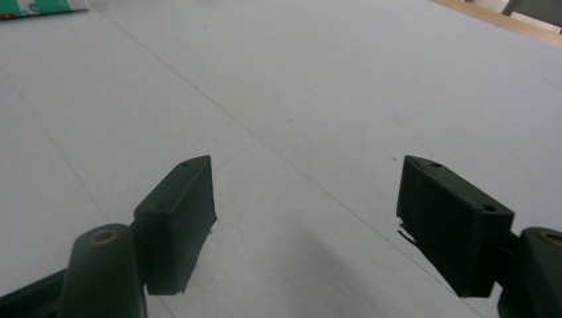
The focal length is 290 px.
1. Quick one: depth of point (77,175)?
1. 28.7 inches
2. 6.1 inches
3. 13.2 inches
2.
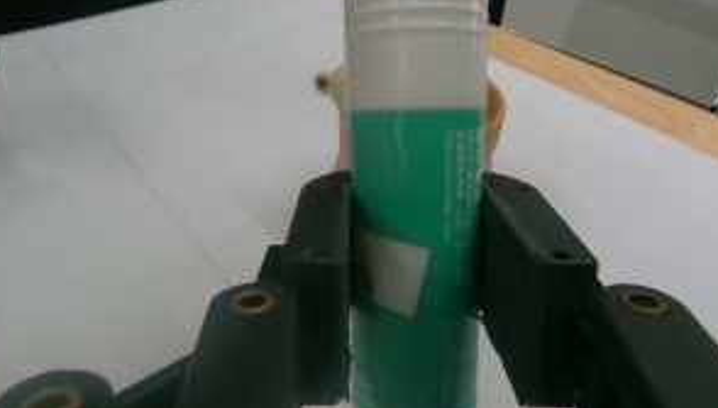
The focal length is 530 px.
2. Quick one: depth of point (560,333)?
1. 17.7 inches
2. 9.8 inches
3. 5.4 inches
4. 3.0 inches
4.
